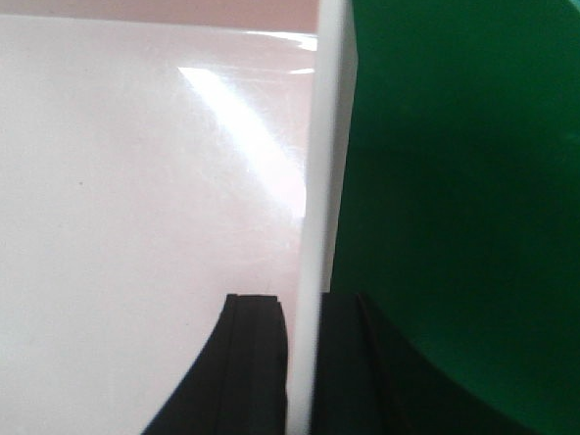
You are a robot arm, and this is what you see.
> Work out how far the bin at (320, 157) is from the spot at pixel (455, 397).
0.048 m
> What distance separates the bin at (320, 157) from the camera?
0.094 m
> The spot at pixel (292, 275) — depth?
0.205 m
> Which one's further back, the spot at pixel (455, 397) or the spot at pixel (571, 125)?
the spot at pixel (571, 125)
